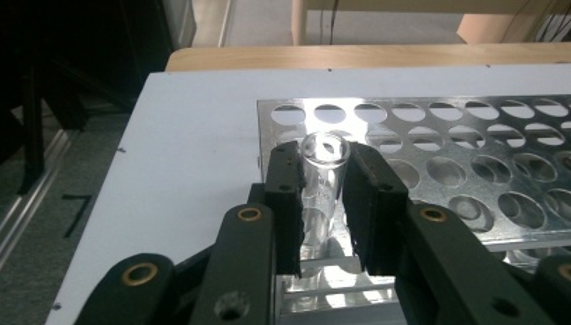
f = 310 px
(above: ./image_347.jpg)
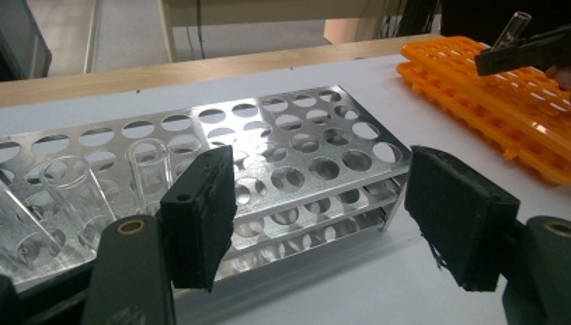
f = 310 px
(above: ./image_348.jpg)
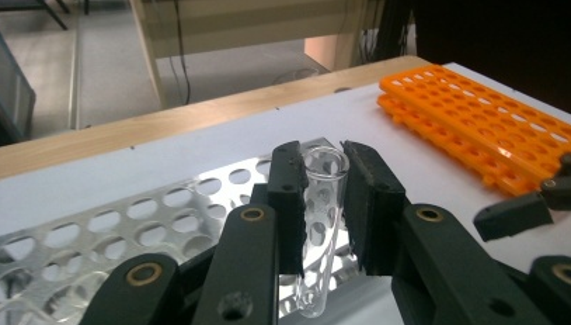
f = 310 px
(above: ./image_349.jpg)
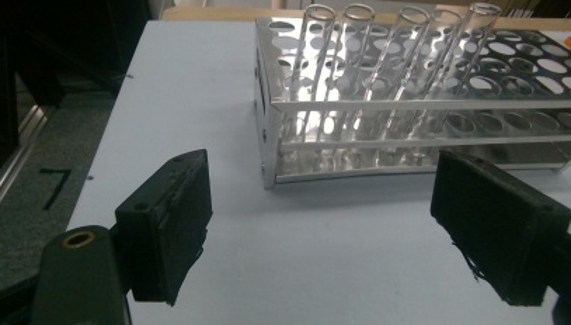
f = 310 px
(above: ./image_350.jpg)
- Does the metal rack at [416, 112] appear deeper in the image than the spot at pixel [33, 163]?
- No
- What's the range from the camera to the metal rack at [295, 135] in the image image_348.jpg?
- Close to 7.8 inches.
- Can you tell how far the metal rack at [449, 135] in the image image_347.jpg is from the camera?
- It's about 6.3 inches away.
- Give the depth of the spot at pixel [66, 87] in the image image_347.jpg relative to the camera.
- Maybe 47.6 inches.
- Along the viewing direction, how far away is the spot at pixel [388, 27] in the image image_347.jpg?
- 80.5 inches, roughly.
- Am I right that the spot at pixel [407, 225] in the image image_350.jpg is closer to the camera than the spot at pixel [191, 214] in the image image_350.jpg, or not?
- No
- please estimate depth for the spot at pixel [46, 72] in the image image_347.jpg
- Looks like 44.5 inches.
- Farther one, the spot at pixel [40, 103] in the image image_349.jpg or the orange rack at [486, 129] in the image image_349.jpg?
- The spot at pixel [40, 103] in the image image_349.jpg, by depth.
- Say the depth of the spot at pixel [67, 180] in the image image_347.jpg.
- Its depth is about 43.3 inches.
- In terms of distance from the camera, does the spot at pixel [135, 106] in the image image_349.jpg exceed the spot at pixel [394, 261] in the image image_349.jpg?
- Yes
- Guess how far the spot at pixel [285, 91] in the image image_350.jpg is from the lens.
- That's 6.4 inches.
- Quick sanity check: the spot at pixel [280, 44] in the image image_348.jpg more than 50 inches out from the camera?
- Yes
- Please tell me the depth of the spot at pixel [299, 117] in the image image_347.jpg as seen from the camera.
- 6.8 inches from the camera.
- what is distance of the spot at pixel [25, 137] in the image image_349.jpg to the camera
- Around 54.5 inches.
